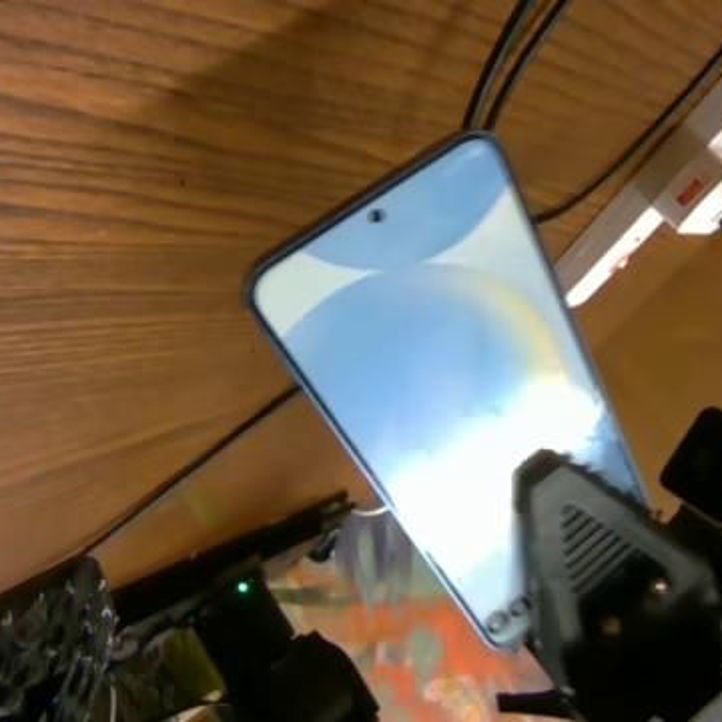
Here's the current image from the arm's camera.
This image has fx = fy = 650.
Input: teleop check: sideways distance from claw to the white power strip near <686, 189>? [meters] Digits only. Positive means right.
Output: 0.158
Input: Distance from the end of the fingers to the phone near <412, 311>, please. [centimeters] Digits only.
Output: 8.9
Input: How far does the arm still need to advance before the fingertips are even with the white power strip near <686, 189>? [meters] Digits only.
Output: 0.342
